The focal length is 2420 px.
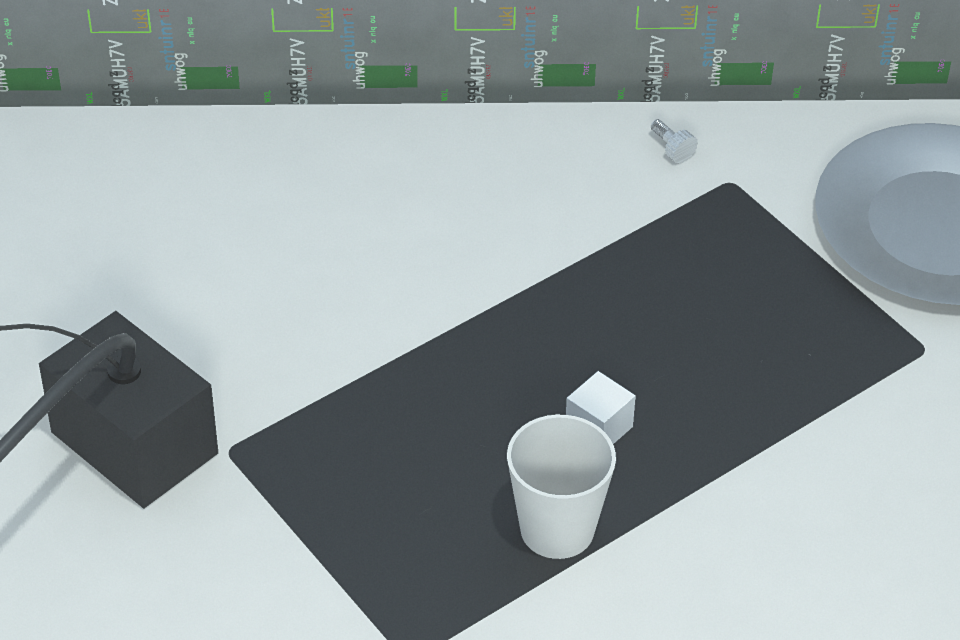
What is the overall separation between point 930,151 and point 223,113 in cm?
64.0

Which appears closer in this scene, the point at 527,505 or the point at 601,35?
the point at 527,505

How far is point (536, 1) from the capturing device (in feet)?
7.383

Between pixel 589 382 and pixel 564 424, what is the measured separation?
0.096m

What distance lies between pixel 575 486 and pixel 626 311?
21.6 centimetres

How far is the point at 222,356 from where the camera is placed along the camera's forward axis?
78.87 inches

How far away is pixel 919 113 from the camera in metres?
2.217

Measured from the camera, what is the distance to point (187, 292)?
80.81 inches

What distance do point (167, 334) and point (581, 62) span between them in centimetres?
52.6

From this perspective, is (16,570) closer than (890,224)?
Yes

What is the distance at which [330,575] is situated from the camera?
1.851 metres

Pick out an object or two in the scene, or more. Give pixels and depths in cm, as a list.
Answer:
- cup (560, 470): 187.6 cm
- bolt (676, 141): 214.9 cm

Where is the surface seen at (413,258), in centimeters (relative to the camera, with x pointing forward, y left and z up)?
(208.3, 5.7, 5.3)

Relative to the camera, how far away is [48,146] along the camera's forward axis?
2174 mm

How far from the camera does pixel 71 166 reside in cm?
215.7

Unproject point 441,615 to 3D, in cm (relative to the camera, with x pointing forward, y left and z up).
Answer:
(182.5, 2.9, -22.3)

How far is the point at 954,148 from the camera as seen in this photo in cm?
216.6

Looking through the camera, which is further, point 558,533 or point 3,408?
point 3,408
